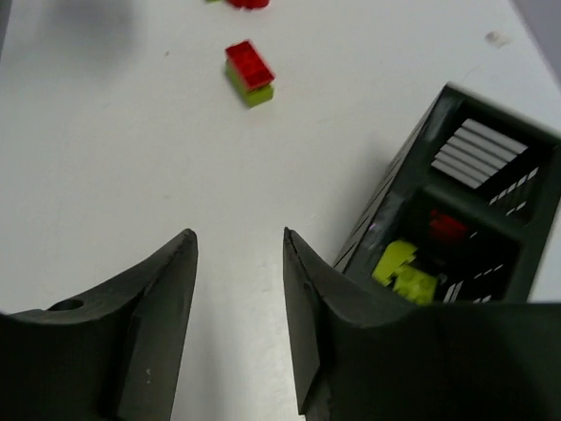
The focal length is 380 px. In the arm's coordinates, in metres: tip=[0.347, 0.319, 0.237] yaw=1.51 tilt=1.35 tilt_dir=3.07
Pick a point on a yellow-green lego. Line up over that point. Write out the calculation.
Yellow-green lego: pixel (251, 98)
Going straight down, the gripper lands at: (234, 321)
Offset right in the picture ≈ 0.011 m
Offset up in the picture ≈ 0.242 m
Picture right, in the arm's axes = (cos(yaw), sin(yaw)) = (cos(1.51), sin(1.51)) = (0.061, 0.998)
Picture up, in the arm's axes = (-sin(yaw), cos(yaw)) = (-0.998, 0.061)
Move = offset right * picture right + offset up * picture up = 0.011 * (0.061, 0.998) + 0.242 * (-0.998, 0.061) = (-0.241, 0.026) m
Target = tip + move = (0.347, 0.319) + (-0.241, 0.026) = (0.106, 0.345) m
Length of the move = sqrt((-0.241)^2 + 0.026^2) = 0.242 m
Lined up before the move (within 0.02 m)? 0.242 >= 0.02, so no
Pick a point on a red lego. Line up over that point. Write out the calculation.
Red lego: pixel (251, 69)
Going straight down, the gripper lands at: (234, 321)
Offset right in the picture ≈ 0.010 m
Offset up in the picture ≈ 0.263 m
Picture right, in the arm's axes = (cos(yaw), sin(yaw)) = (cos(1.51), sin(1.51)) = (0.061, 0.998)
Picture up, in the arm's axes = (-sin(yaw), cos(yaw)) = (-0.998, 0.061)
Move = offset right * picture right + offset up * picture up = 0.010 * (0.061, 0.998) + 0.263 * (-0.998, 0.061) = (-0.262, 0.026) m
Target = tip + move = (0.347, 0.319) + (-0.262, 0.026) = (0.085, 0.345) m
Length of the move = sqrt((-0.262)^2 + 0.026^2) = 0.263 m
Lined up before the move (within 0.02 m)? 0.263 >= 0.02, so no
